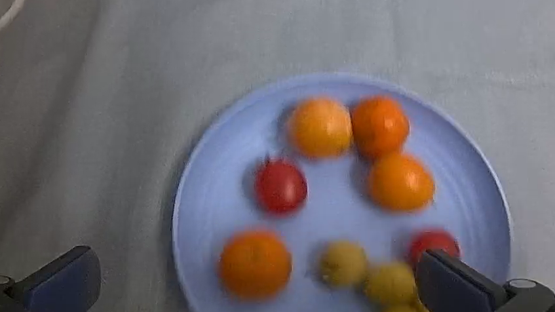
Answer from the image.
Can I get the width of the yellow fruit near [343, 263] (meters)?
roughly 0.027 m
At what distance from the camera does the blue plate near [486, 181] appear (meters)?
That's 0.278 m.
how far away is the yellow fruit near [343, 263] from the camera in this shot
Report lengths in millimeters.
It's roughly 255 mm from the lens.
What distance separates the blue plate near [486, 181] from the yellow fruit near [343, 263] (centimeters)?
Roughly 10.5 cm in a straight line.
